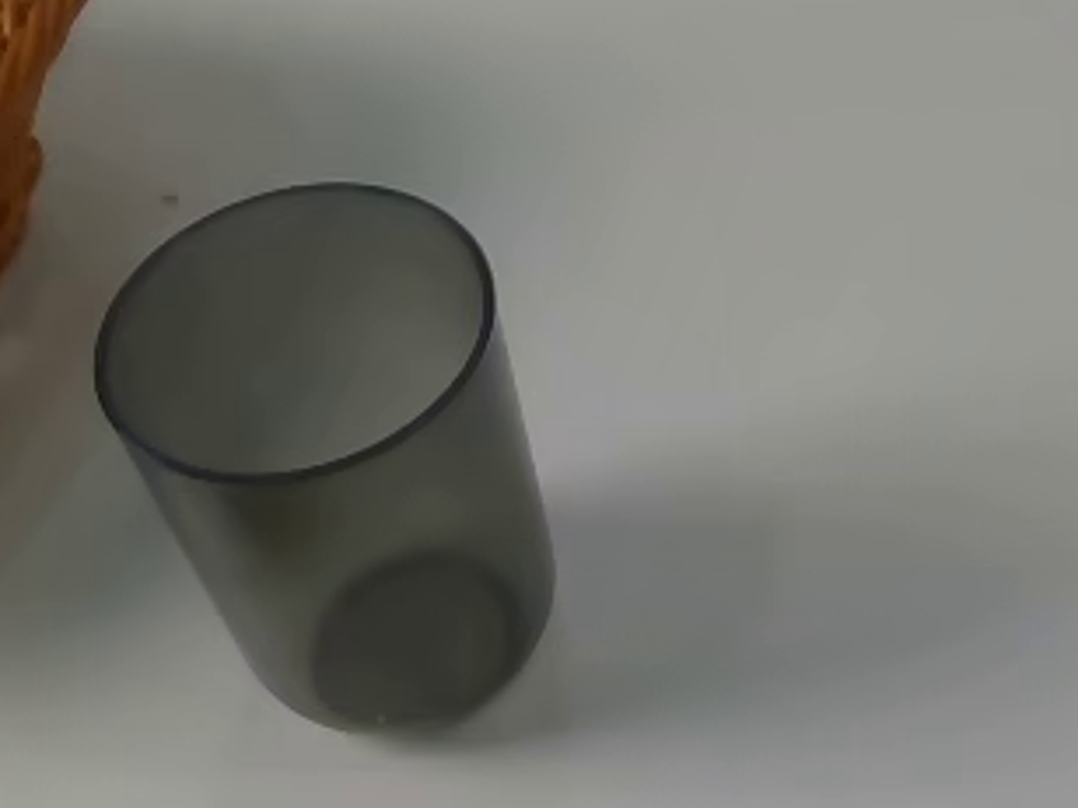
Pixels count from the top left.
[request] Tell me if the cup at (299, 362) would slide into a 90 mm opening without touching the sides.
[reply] Yep.
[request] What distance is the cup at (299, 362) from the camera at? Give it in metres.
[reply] 0.396 m.
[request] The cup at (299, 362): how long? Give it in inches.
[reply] 4.0 in.
